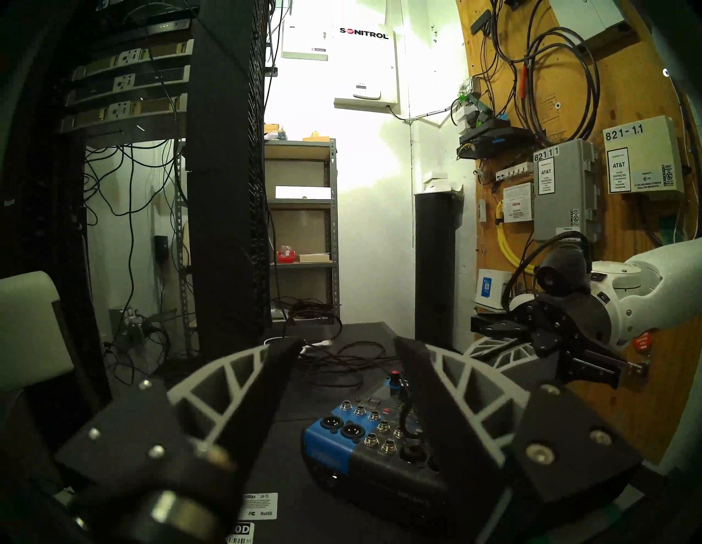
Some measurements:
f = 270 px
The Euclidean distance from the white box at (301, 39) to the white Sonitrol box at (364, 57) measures 47.4 cm.
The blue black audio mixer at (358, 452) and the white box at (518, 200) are 133.9 cm apart.
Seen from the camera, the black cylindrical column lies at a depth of 178.7 cm.
